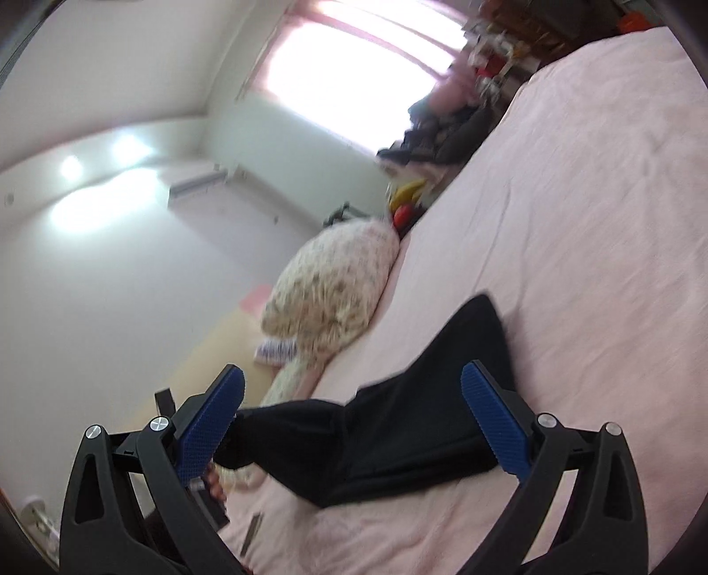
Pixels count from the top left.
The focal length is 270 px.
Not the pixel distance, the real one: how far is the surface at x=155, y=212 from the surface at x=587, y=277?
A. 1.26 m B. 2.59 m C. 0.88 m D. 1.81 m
B. 2.59 m
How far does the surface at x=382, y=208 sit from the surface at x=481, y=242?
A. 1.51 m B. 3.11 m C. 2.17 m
C. 2.17 m
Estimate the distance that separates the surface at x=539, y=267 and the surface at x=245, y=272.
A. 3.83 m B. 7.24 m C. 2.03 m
C. 2.03 m
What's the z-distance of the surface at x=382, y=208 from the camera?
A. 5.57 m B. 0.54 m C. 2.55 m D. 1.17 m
C. 2.55 m
